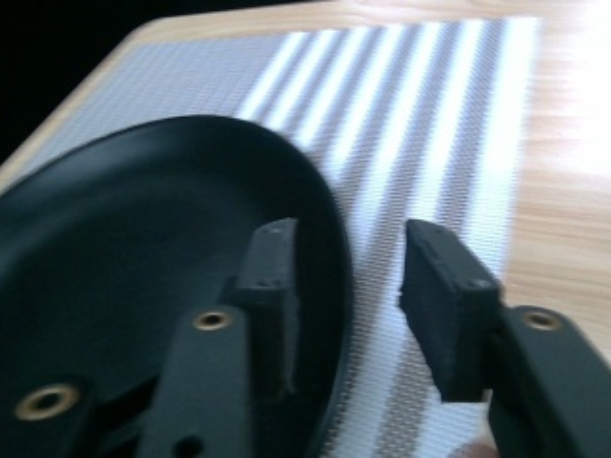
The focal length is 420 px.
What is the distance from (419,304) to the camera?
0.089 metres

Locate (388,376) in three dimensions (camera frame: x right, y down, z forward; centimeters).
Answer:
(2.6, 4.7, 13.1)

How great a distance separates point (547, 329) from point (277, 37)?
26.7cm

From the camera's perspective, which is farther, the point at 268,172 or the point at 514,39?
the point at 514,39

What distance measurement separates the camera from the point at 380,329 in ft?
0.457

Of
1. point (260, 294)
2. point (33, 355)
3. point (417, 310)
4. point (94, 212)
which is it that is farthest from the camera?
point (94, 212)

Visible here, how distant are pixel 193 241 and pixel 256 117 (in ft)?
0.295

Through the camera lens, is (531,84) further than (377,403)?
Yes

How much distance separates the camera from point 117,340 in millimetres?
165

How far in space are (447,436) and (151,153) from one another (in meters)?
0.174

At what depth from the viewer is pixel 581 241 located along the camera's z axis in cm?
13.7

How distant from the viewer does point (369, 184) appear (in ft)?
0.592

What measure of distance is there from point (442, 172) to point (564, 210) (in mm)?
48

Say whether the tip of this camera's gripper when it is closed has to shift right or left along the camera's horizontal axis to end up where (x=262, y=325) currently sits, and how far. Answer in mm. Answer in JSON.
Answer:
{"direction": "left", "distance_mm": 18}

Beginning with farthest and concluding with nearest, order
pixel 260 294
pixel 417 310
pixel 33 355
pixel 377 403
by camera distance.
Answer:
pixel 33 355
pixel 377 403
pixel 417 310
pixel 260 294

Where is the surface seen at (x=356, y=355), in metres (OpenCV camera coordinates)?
(0.016, 0.041, 0.132)

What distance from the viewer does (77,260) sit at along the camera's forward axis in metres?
0.190

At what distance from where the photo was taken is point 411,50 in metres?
0.229

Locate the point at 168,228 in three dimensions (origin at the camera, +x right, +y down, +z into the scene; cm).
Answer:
(-6.1, 0.0, 18.8)

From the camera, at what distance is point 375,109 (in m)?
0.209

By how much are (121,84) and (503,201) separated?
28.2cm

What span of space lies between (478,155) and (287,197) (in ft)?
0.269

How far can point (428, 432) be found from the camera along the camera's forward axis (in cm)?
11.9

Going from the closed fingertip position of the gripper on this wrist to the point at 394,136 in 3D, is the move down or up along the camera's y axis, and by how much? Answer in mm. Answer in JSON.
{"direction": "up", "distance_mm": 50}

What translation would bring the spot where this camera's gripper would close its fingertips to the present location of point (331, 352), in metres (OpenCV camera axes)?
(-0.004, 0.030, 0.009)

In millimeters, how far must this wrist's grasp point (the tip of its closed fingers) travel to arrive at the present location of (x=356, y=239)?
55

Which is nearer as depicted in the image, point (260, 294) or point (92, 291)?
point (260, 294)
